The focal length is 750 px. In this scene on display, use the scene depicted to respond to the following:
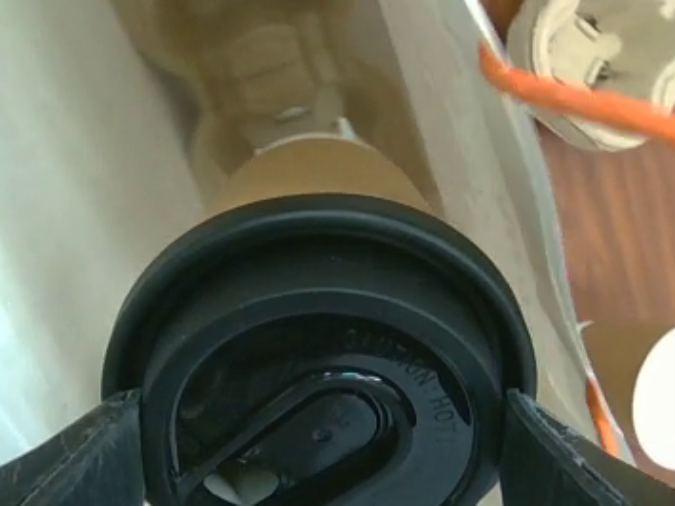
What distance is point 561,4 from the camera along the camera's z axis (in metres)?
0.411

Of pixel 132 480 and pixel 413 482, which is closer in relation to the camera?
pixel 132 480

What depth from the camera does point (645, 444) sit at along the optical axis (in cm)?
43.2

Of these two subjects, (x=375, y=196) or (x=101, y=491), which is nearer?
(x=101, y=491)

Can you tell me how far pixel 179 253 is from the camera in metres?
0.134

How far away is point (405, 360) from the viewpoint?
132mm

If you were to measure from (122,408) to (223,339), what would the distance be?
2.0 centimetres

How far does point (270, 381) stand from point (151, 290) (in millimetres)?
27

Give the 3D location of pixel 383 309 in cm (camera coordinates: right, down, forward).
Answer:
(0.8, 1.0, 12.6)

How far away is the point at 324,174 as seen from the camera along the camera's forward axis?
157 millimetres

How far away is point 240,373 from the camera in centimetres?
13.5

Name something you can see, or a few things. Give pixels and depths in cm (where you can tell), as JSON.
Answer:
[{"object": "cardboard carrier", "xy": [246, 54]}, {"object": "takeout coffee", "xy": [320, 415], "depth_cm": 13.9}]

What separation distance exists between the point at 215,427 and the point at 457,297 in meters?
0.050

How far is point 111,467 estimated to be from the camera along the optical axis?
0.315 feet

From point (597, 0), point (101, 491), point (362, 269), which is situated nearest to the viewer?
point (101, 491)

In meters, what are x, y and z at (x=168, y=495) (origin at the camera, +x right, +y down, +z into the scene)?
(-0.030, 0.043, 0.131)

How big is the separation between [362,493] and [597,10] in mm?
401

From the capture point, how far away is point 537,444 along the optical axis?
0.108m
